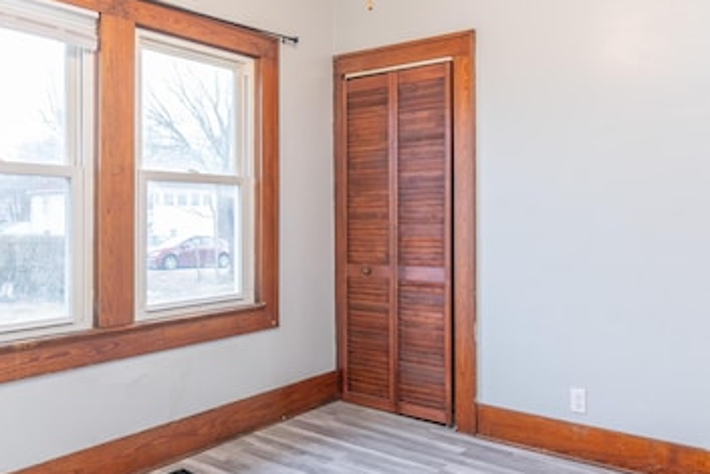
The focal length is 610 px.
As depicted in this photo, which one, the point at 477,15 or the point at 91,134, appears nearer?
the point at 91,134

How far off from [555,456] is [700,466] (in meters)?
0.66

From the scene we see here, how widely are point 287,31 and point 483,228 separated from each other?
67.4 inches

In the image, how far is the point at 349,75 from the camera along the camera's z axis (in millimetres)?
3937

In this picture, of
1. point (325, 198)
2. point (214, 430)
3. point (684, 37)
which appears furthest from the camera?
point (325, 198)

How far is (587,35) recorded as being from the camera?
3.05m

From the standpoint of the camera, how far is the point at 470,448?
327cm

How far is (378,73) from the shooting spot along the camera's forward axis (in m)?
3.81

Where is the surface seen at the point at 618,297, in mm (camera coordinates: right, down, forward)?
(1304, 296, 2996)

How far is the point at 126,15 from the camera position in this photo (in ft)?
9.41

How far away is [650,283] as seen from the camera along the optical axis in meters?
2.90

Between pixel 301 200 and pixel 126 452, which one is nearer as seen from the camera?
pixel 126 452

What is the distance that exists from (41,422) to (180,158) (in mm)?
1415

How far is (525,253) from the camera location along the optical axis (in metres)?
3.28

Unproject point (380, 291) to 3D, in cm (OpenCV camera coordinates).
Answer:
(16, 34, 386)

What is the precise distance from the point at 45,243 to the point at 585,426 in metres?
2.73

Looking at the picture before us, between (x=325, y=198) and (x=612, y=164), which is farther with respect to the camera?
(x=325, y=198)

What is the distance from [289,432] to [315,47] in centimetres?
240

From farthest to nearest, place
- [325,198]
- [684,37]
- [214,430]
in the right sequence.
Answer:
1. [325,198]
2. [214,430]
3. [684,37]

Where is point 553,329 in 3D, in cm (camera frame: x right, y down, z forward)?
(105, 49, 320)

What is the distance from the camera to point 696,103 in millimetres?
2752

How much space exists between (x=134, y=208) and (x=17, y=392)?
93 cm

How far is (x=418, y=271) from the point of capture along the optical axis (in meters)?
3.67
